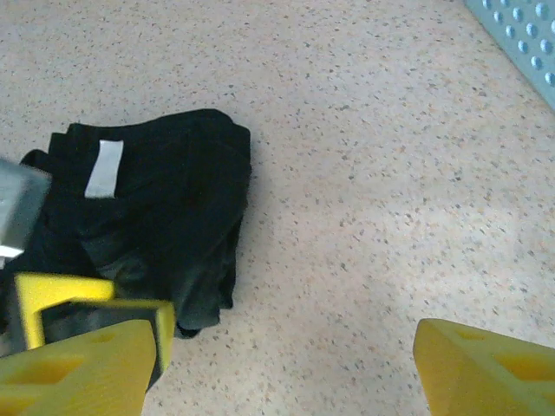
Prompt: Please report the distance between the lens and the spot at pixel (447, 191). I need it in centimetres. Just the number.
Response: 23.9

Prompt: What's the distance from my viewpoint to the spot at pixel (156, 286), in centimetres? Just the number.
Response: 21.5

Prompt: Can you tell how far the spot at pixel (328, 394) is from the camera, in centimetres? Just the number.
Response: 22.6

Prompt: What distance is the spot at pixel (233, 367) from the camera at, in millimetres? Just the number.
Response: 247

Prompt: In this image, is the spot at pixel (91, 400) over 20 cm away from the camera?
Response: No

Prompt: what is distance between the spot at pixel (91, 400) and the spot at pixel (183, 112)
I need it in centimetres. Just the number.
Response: 29.1

